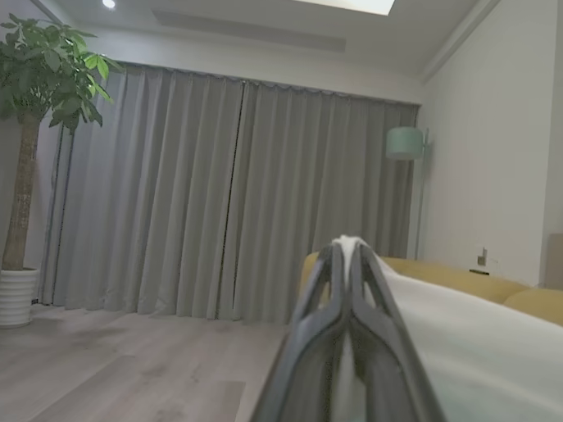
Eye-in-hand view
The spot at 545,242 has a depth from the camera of 1.53 m.
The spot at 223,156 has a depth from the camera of 3.53 m.
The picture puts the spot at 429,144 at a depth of 3.15 m.
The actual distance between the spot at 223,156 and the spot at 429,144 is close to 1.73 m.
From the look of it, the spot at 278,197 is 3.51 m from the camera.
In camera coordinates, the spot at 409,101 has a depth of 3.52 m.
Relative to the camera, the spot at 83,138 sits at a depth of 3.54 m.
